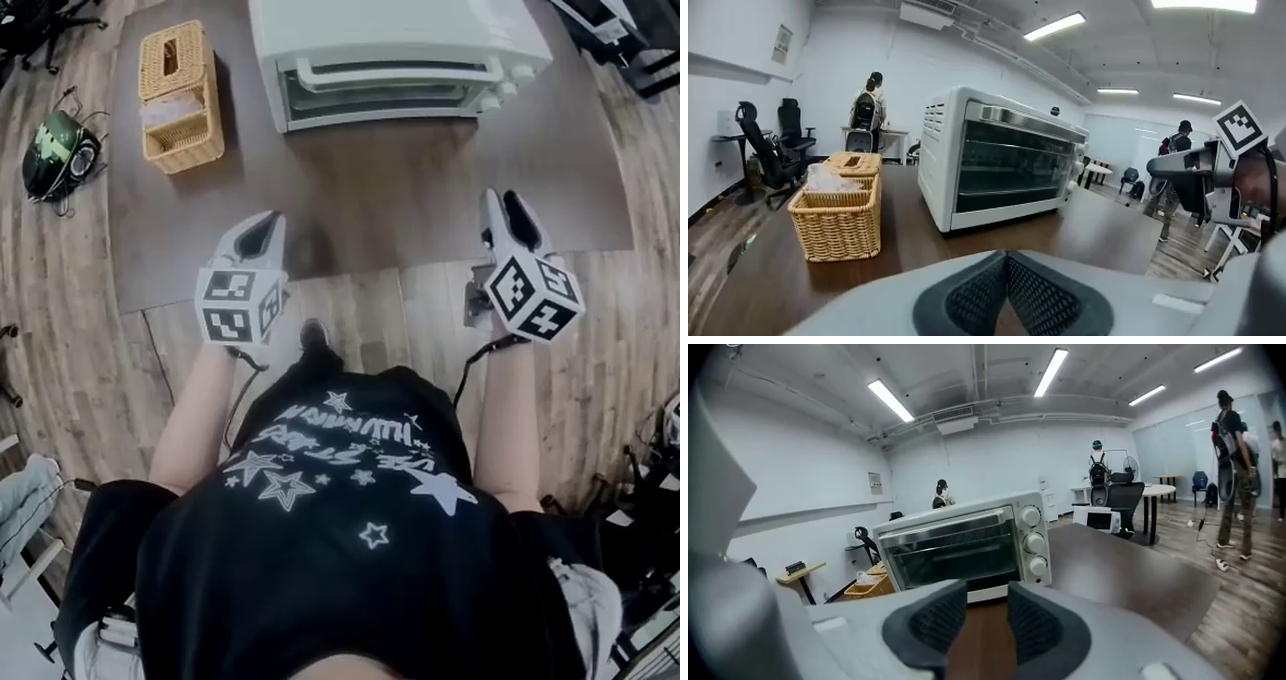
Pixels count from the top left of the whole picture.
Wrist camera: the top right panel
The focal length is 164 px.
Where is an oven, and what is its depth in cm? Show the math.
Pixel: (1005, 162)
Endpoints: (976, 226), (1013, 100)
Size in the image = sqrt((1013 - 976)^2 + (226 - 100)^2) = 131 px
Actual size ≈ 25.1 cm
Depth = focal length * actual size / size in the image = 164 * 25.1 / 131 = 31.4 cm
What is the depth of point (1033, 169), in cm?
38.7
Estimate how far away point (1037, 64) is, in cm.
408.9
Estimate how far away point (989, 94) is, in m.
0.248
